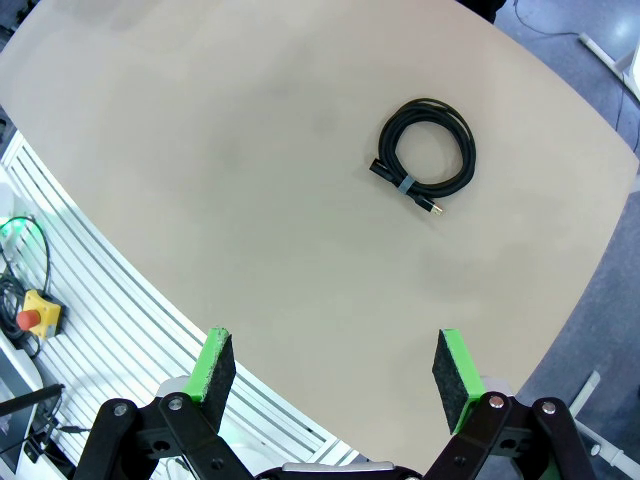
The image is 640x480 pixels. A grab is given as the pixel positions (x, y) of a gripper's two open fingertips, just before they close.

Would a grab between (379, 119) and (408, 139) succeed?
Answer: Yes

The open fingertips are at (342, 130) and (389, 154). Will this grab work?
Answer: No

